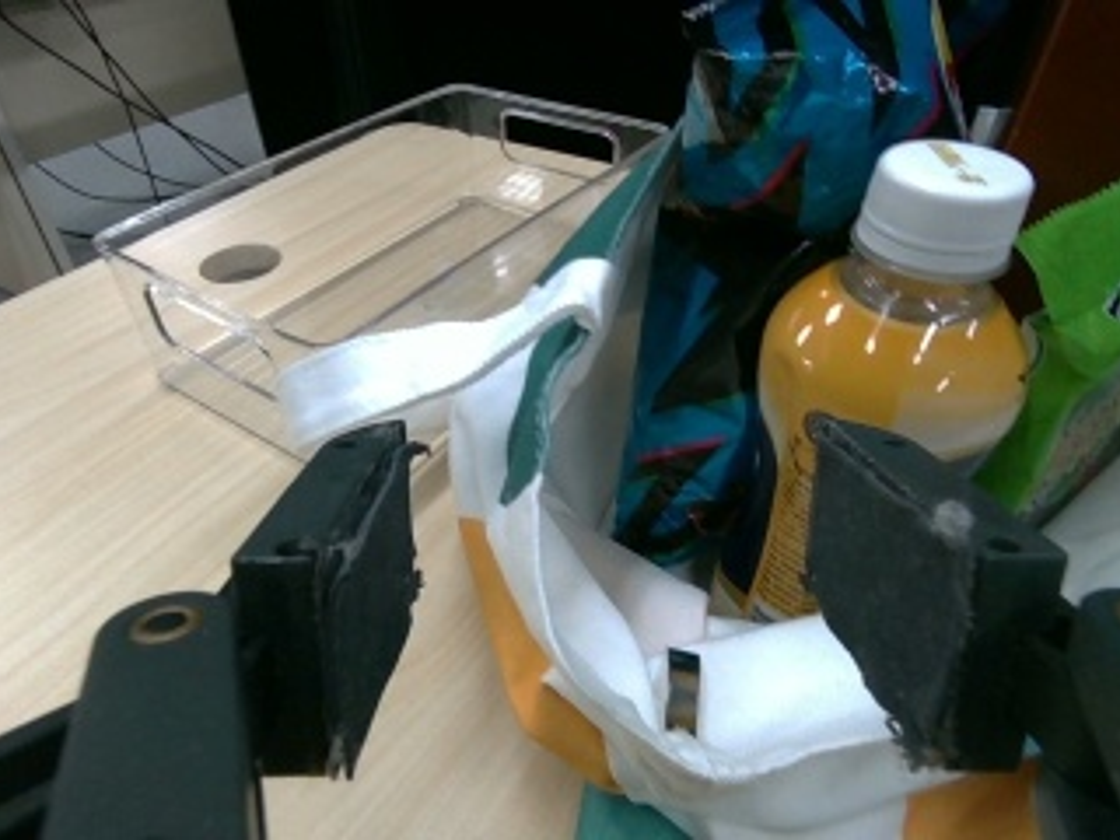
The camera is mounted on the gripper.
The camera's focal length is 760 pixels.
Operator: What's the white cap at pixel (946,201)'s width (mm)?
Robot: 30 millimeters
